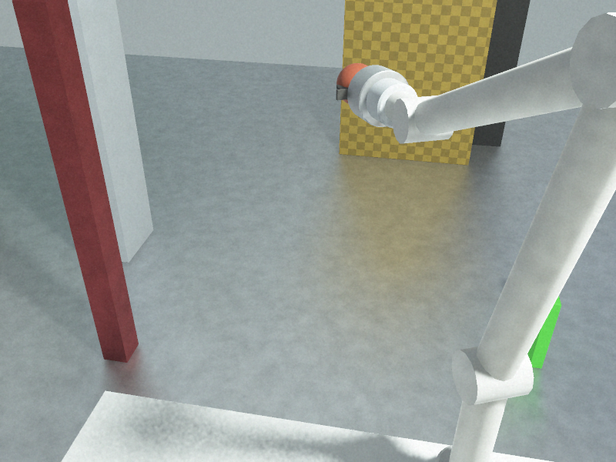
(1) Identify whichever of the surface at column 533, row 324 and the surface at column 20, row 338 lies farther from the camera.
Solution: The surface at column 20, row 338 is more distant.
(2) The surface at column 604, row 143 nearer to the lens than the surface at column 433, row 289?
Solution: Yes.
(3) So how far away from us is the surface at column 375, row 71 in this picture?
Solution: Estimated at 835 millimetres.
